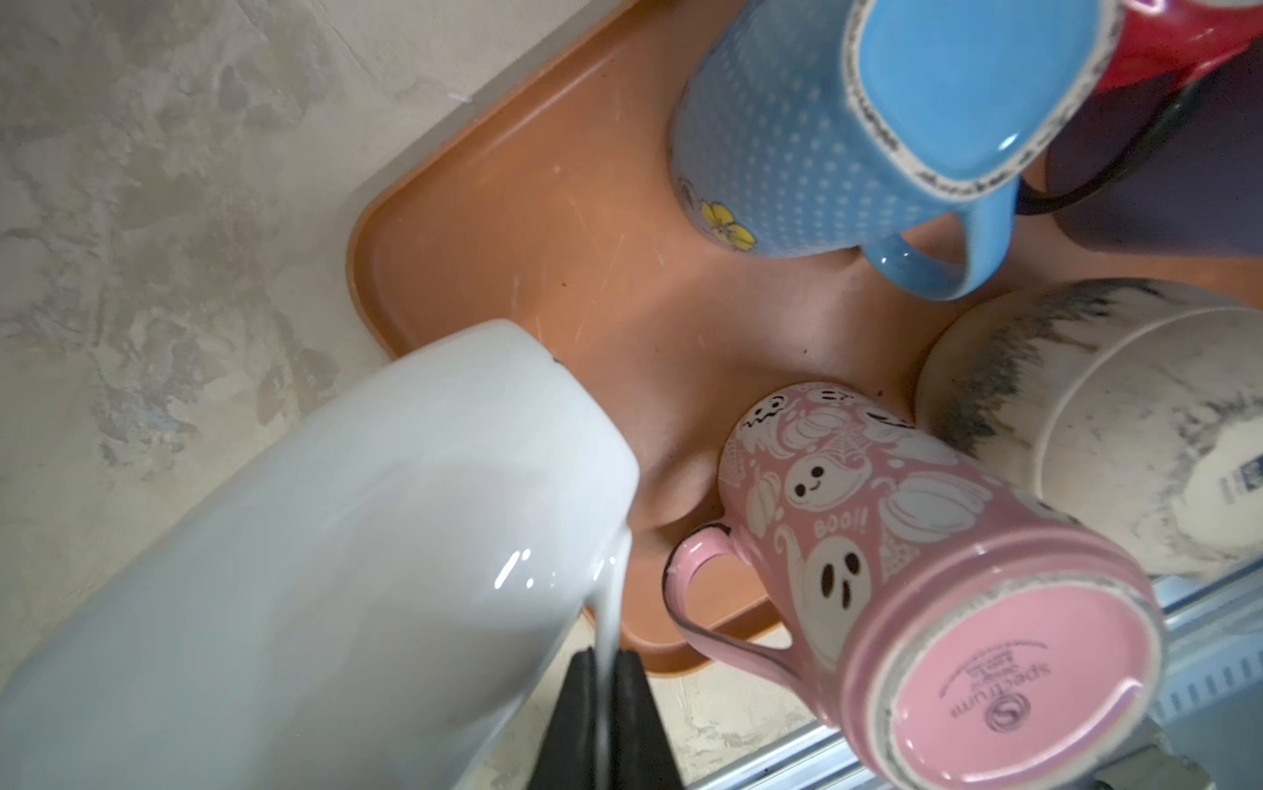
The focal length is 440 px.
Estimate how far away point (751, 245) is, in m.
0.16
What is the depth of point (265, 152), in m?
0.18
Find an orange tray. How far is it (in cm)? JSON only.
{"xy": [537, 228], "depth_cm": 18.9}
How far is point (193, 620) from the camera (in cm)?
6.7
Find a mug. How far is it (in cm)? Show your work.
Pixel: (975, 621)
Opposite edges: (845, 732), (994, 477)
Size in pixels = √((994 - 845)² + (732 - 477)²) = 295 px
Real size ≈ 7.9 cm
Depth = focal length · real size / size in pixels = 440 · 7.9 / 295 = 11.8 cm
